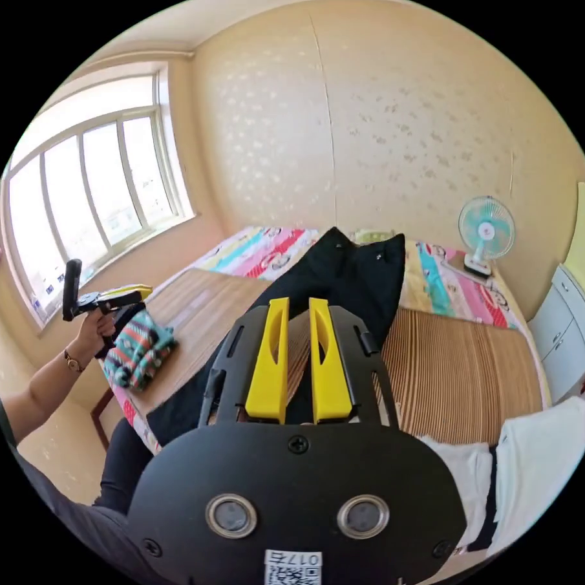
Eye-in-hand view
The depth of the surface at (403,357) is 0.498 meters.
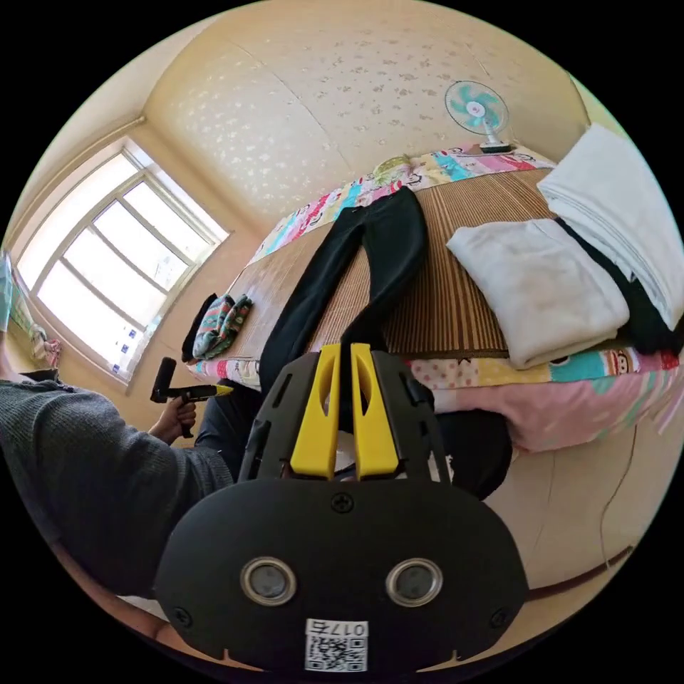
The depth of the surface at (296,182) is 1.353 meters.
